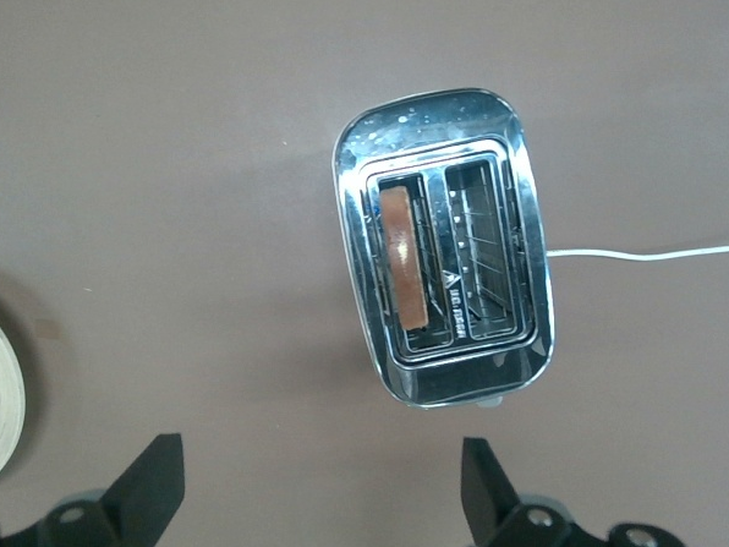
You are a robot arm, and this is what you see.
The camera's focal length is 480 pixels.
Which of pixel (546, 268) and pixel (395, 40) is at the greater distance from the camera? pixel (395, 40)
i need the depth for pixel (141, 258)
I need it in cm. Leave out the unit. 55.6
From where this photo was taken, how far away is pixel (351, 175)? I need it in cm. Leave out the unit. 36.6
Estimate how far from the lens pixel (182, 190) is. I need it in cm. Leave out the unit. 54.6
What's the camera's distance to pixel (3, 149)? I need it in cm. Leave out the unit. 53.9
